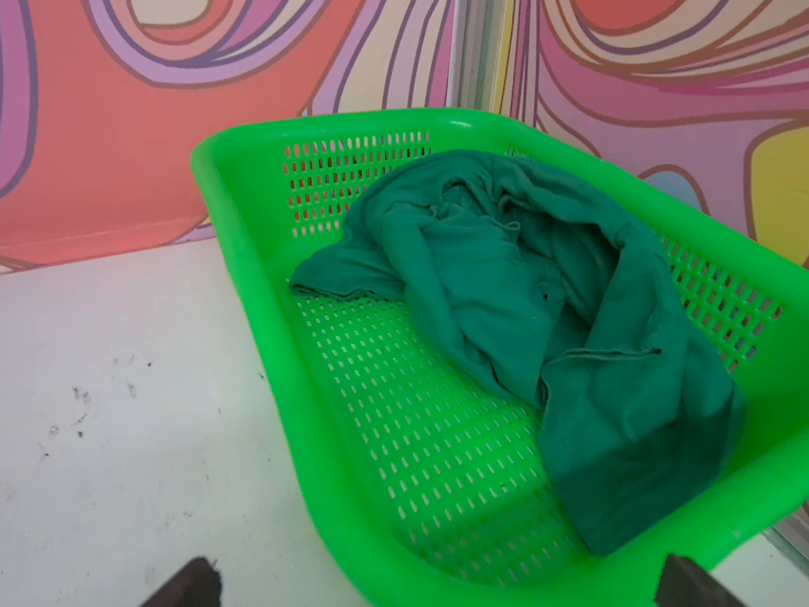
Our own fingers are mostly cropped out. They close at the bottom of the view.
How far ahead, along the approach direction, is the crumpled dark green t-shirt near [552, 318] from the gripper fingers (centimetres)? Return JSON.

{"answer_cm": 19.1}

How far to the left or right of where the gripper is pointing is the crumpled dark green t-shirt near [552, 318] (centimetres)? Return JSON. Positive means right.

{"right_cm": 7.5}

